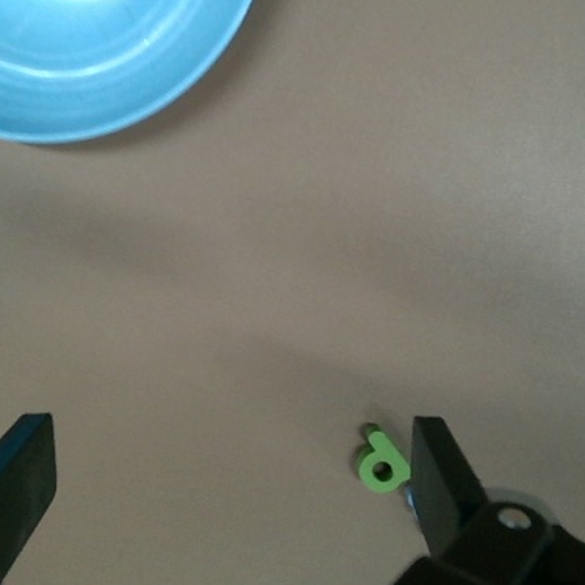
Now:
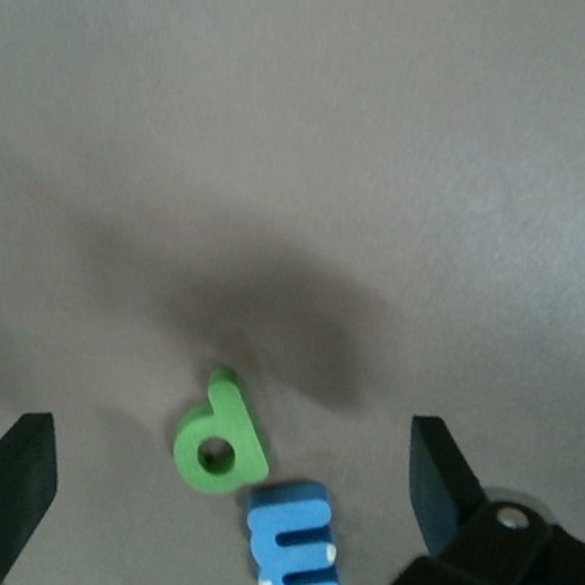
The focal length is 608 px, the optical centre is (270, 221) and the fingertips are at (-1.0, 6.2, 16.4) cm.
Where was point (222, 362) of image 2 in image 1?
[370, 422]
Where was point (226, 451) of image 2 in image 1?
[386, 468]
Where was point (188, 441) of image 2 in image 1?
[365, 468]
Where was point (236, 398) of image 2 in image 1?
[384, 439]
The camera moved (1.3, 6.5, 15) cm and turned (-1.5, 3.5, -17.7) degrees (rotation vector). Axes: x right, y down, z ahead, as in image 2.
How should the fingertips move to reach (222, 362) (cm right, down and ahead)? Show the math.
Match in image 1: (370, 422)
Lens distortion: small
Without the rotation = (370, 422) rotated by (1.5, -3.5, 17.7) degrees = (270, 419)
Parallax in y = 419 - 362 = 57 px
Pixels from centre = 419 - 221 = 198 px
Depth = (focal length × move down - pixels from centre × move ahead) / parallax = (608 × 6.5 - 198 × 15) / 57 = (3952 - 2970) / 57 = 982 / 57 = 17.2 cm
Right of the camera = (x - centre x) × depth / focal length = (222 - 270) × 17.2 / 608 = -1.4 cm
Down from the camera = (y - centre y) × depth / focal length = (362 - 221) × 17.2 / 608 = 4.0 cm
Offset = (right, down, depth) - fingertips = (-1.4, 4.0, 17.2) - (-1.0, 6.2, 16.4) = (-0.4, -2.2, 0.8) cm
Between the fingers? no
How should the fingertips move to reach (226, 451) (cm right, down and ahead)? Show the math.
Match in image 1: (386, 468)
Lens distortion: small
Without the rotation = (386, 468) rotated by (1.5, -3.5, 17.7) degrees = (271, 466)
Parallax in x = 271 - 226 = 45 px
Pixels from centre = 271 - 270 = 1 px
Depth = (focal length × move right - pixels from centre × move ahead) / parallax = (608 × 1.3 - 1 × 15) / 45 = (790.4 - 15) / 45 = 775.4 / 45 = 17.2 cm
Right of the camera = (x - centre x) × depth / focal length = (226 - 270) × 17.2 / 608 = -1.2 cm
Down from the camera = (y - centre y) × depth / focal length = (451 - 221) × 17.2 / 608 = 6.5 cm
Offset = (right, down, depth) - fingertips = (-1.2, 6.5, 17.2) - (-1.0, 6.2, 16.4) = (-0.2, 0.3, 0.8) cm
Between the fingers? maybe
